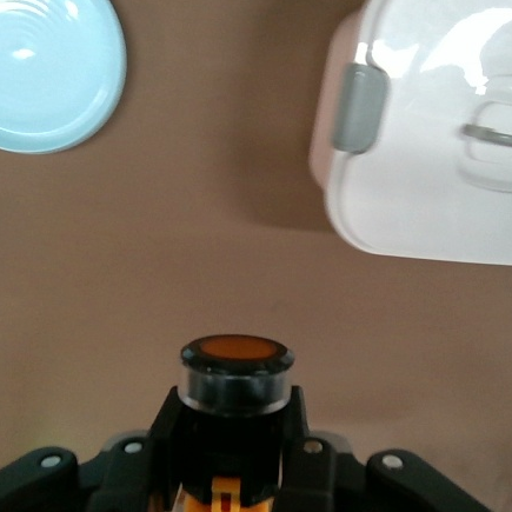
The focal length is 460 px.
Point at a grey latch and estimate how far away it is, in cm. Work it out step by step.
Pixel: (365, 81)
Opposite edges: (352, 151), (368, 66)
Size in pixels = √((368 − 352)² + (151 − 66)²) = 86 px
Physical size ≈ 6.3 cm
Distance = focal length × physical size / size in pixels = 460 × 6.3 / 86 = 33.7 cm
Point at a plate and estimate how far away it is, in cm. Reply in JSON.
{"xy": [12, 50], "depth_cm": 41.5}
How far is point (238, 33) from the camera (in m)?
0.453
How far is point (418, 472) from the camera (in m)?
0.105
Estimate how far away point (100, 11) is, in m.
0.410
